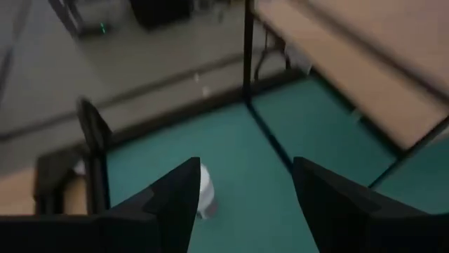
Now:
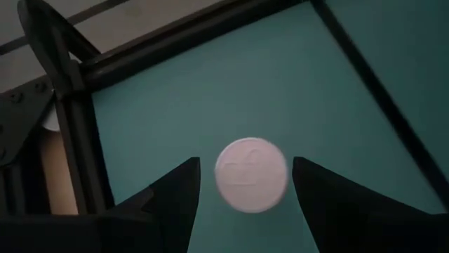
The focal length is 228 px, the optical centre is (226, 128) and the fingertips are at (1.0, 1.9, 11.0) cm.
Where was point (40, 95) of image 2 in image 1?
[75, 152]
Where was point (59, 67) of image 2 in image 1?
[92, 136]
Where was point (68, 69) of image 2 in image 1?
[97, 138]
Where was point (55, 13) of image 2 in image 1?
[93, 107]
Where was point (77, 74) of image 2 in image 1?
[101, 141]
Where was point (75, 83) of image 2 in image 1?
[100, 146]
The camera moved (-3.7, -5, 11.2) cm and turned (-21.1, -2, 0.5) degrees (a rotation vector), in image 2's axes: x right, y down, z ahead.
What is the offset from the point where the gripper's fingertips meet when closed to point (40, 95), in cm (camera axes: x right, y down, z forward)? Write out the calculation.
Same point in image 1: (75, 152)
Lens distortion: small
With the camera's turn undone = (75, 152) rotated by (21.1, 2, -0.5) degrees = (82, 68)
Disparity in x = 82 - 40 = 42 px
Pixels from centre = 82 - 226 = -144 px
Depth = (focal length · move right - pixels from centre · move ahead) / disparity = (228 · (-3.7) - (-144) · 11.2) / 42 = (-843.6 - (-1612.8)) / 42 = 769.2 / 42 = 18.3 cm
Right of the camera ≈ -15.2 cm
Down from the camera ≈ -2.7 cm
From the fingertips = (right, down, depth) - fingertips = (-15.2, -2.7, 18.3) - (1.0, 1.9, 11.0) = (-16.2, -4.6, 7.3) cm
Between the fingers? no
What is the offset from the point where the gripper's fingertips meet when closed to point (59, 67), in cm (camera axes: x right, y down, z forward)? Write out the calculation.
Same point in image 1: (92, 136)
Lens distortion: small
With the camera's turn undone = (92, 136) rotated by (21.1, 2, -0.5) degrees = (95, 51)
Disparity in x = 95 - 59 = 36 px
Pixels from centre = 95 - 226 = -131 px
Depth = (focal length · move right - pixels from centre · move ahead) / disparity = (228 · (-3.7) - (-131) · 11.2) / 36 = (-843.6 - (-1467.2)) / 36 = 623.6 / 36 = 17.3 cm
Right of the camera ≈ -12.9 cm
Down from the camera ≈ -4.8 cm
From the fingertips = (right, down, depth) - fingertips = (-12.9, -4.8, 17.3) - (1.0, 1.9, 11.0) = (-13.9, -6.7, 6.3) cm
Between the fingers? no
